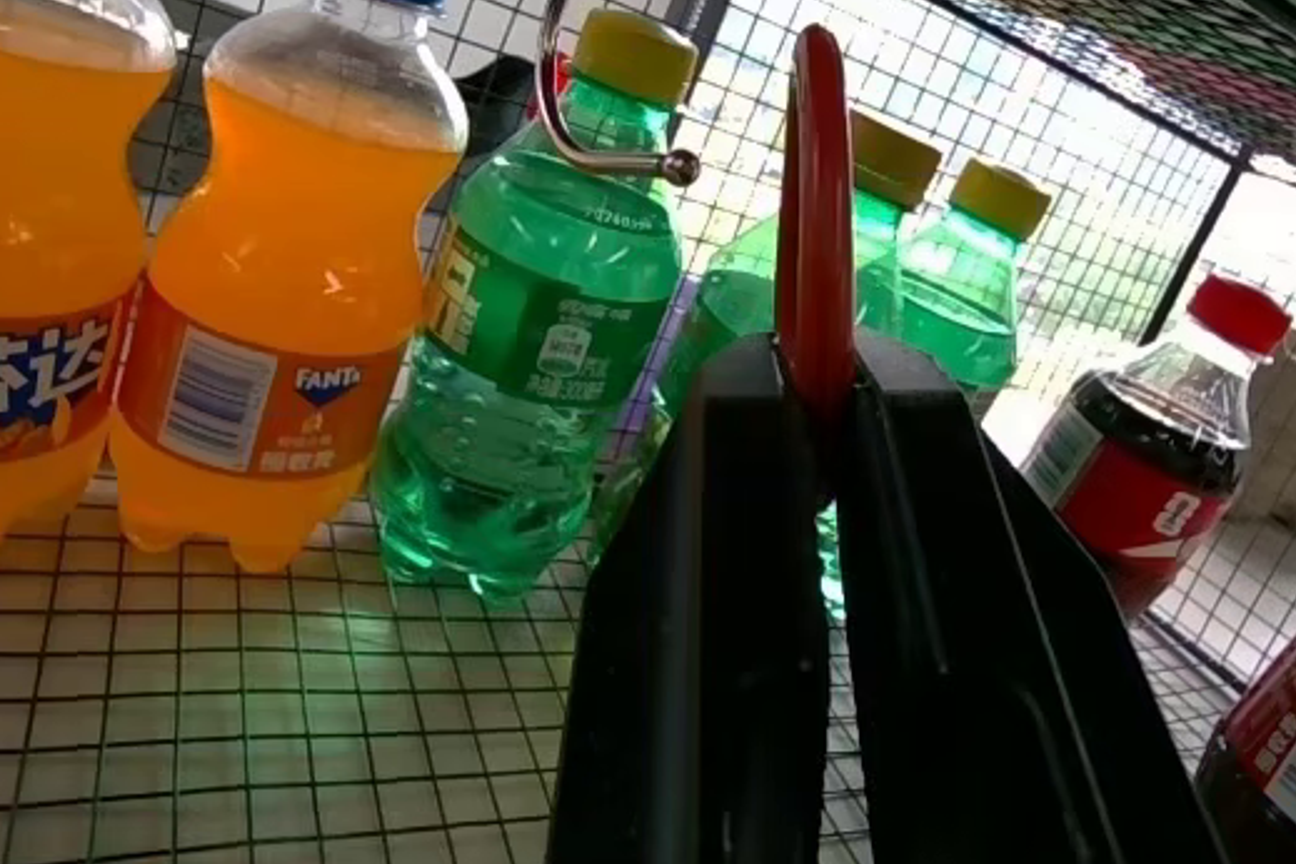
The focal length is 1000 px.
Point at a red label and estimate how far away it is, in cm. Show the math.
Position in the image: (225, 403)
Edge pixels: (129, 364), (377, 422)
Size in the image = √((377 − 129)² + (422 − 364)²) = 255 px
Actual size ≈ 5.4 cm
Depth = focal length × actual size ÷ size in the image = 1000 × 5.4 ÷ 255 = 21.2 cm
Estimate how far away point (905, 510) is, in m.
0.068
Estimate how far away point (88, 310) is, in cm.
20.1
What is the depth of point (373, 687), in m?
0.228
